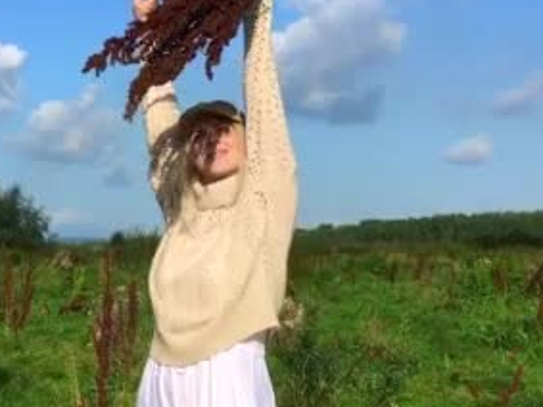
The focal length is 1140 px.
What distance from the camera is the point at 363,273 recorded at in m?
14.4

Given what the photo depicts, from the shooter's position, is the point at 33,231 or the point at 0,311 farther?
the point at 33,231

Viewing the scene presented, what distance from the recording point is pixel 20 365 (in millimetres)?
7837

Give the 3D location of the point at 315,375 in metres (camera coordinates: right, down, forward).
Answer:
(0.22, 0.87, 5.83)

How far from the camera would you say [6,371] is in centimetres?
754

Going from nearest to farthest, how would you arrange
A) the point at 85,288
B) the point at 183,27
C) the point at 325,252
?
the point at 183,27, the point at 85,288, the point at 325,252

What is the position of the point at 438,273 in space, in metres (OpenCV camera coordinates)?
(2.00, 0.84, 13.89)

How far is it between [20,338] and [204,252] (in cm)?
631

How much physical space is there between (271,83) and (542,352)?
627 cm

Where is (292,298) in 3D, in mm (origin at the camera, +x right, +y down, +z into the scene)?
(173, 785, 9471)

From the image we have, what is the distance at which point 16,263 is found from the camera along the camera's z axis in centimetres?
1355

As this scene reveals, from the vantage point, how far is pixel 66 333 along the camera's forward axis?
9152 millimetres

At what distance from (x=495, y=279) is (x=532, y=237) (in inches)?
672

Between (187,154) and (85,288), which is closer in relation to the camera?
(187,154)

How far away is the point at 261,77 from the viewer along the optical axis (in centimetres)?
302

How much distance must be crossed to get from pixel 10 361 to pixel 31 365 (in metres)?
0.20

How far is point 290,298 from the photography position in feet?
30.2

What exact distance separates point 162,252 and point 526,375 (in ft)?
17.7

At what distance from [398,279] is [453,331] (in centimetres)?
438

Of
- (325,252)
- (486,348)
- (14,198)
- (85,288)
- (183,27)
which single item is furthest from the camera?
(14,198)

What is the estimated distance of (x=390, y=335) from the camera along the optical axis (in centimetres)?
913

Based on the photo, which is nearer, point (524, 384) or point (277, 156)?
point (277, 156)

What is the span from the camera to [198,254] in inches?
117
